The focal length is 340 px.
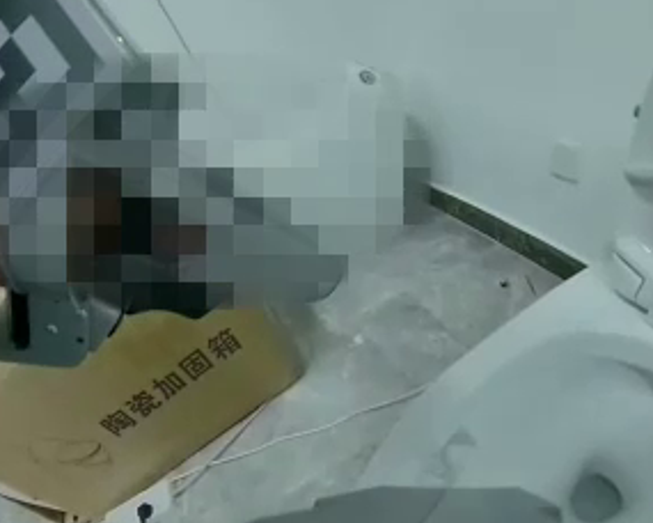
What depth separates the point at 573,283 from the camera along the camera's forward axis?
33.8cm

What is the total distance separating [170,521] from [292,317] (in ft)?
2.134

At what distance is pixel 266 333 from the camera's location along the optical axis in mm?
782

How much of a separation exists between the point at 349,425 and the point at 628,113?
0.896m

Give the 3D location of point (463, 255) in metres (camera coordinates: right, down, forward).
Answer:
(0.440, -0.033, 1.083)

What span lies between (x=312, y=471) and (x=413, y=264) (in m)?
0.718

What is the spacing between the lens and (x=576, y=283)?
1.105ft

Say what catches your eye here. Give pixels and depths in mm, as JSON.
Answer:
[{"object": "bowl", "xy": [631, 436], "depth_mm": 274}]

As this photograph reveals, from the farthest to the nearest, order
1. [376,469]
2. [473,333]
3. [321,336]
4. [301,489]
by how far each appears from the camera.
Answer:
1. [321,336]
2. [473,333]
3. [301,489]
4. [376,469]

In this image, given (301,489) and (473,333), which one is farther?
(473,333)

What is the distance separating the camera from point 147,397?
2.274 feet

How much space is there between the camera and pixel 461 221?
1265mm

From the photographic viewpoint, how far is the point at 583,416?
317 millimetres

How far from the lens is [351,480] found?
0.602 m

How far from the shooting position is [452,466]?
26.1 cm

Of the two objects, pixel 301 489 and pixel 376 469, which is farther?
pixel 301 489

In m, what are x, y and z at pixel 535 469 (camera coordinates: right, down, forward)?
(0.243, 0.247, 0.312)

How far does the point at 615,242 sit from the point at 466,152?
35.15 inches
